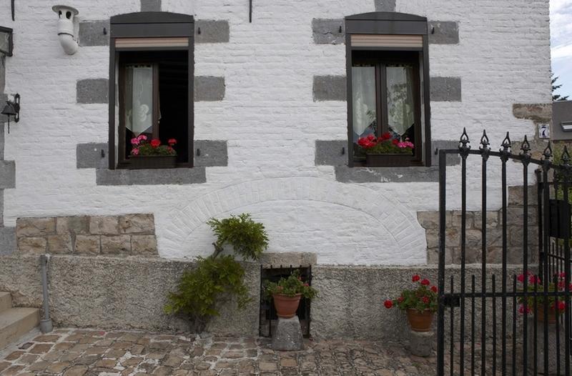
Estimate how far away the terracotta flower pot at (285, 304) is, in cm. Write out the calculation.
Edge pixels: (272, 296), (301, 296)
Physical span ≈ 29.0 cm
Span in pixels = 301 − 272 = 29 px
Focal length ≈ 400 px
Distance = focal length × physical span ÷ span in pixels = 400 × 29.0 ÷ 29 = 400.0 cm
